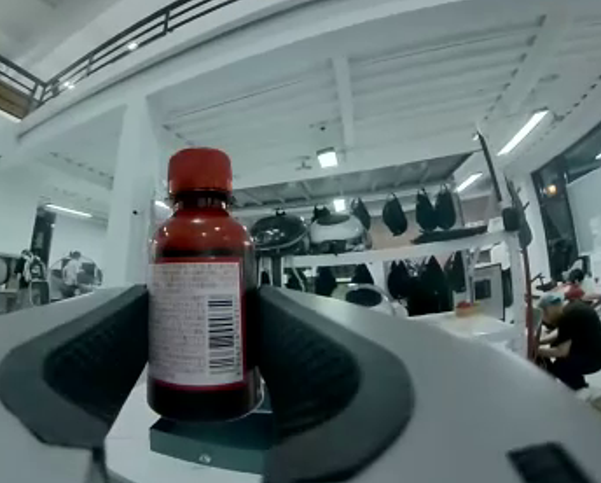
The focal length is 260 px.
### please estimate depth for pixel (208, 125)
2.53 metres

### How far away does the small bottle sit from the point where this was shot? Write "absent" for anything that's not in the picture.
0.10 metres

